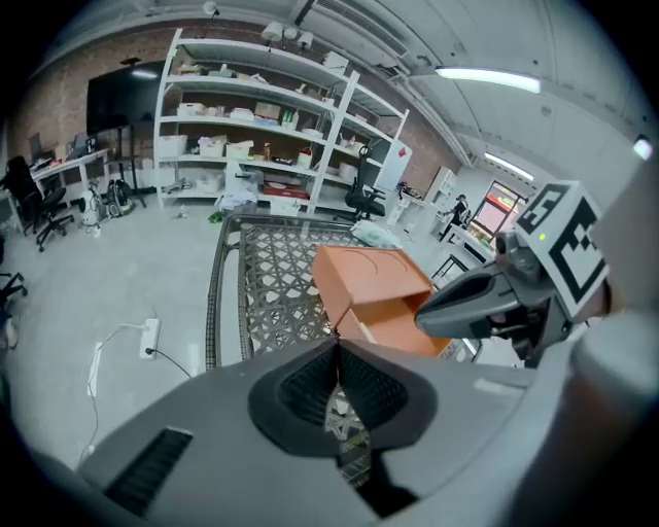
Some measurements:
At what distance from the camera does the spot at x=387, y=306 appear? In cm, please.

33.5 cm.

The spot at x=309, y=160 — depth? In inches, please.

Maybe 71.4 in.

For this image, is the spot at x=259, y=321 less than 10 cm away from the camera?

No.

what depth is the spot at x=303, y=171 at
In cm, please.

180.4 cm from the camera.

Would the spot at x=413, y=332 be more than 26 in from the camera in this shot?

No.

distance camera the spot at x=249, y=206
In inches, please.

Depth: 58.3 in.

